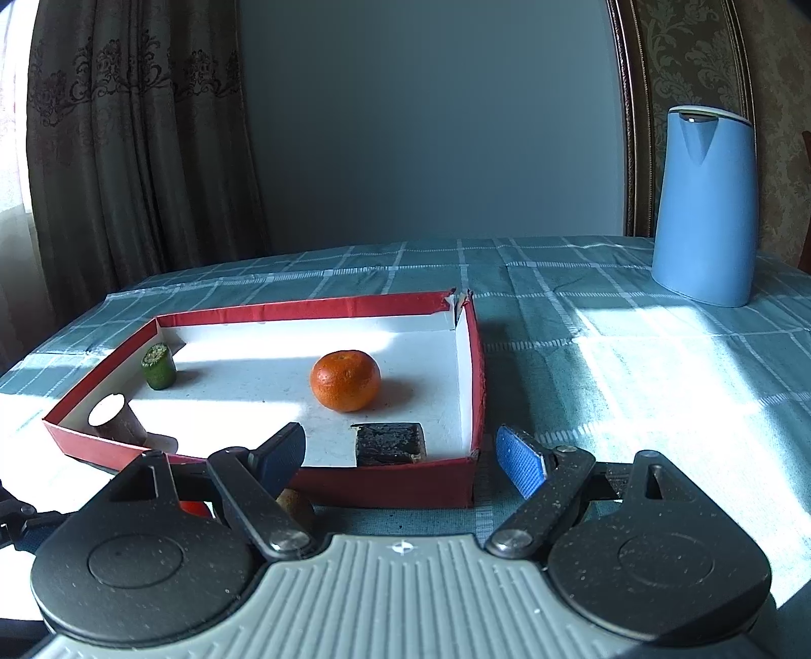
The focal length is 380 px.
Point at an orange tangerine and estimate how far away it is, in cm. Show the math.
Position in the image: (346, 381)
Edges: (309, 381), (381, 381)
Apparent size = 381 − 309 = 72 px
True size ≈ 4.6 cm
Distance from the camera = focal length × true size ÷ apparent size = 380 × 4.6 ÷ 72 = 24.3 cm
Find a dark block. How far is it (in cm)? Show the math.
Position in the image: (391, 444)
Edges: (354, 445), (424, 442)
Apparent size = √((424 − 354)² + (445 − 442)²) = 70 px
True size ≈ 3.2 cm
Distance from the camera = focal length × true size ÷ apparent size = 380 × 3.2 ÷ 70 = 17.4 cm
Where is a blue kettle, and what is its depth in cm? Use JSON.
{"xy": [705, 203], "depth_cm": 29.9}
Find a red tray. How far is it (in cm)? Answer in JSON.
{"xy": [406, 479], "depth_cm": 15.3}
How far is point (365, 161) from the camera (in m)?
1.10
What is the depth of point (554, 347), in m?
0.28
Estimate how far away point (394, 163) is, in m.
1.08
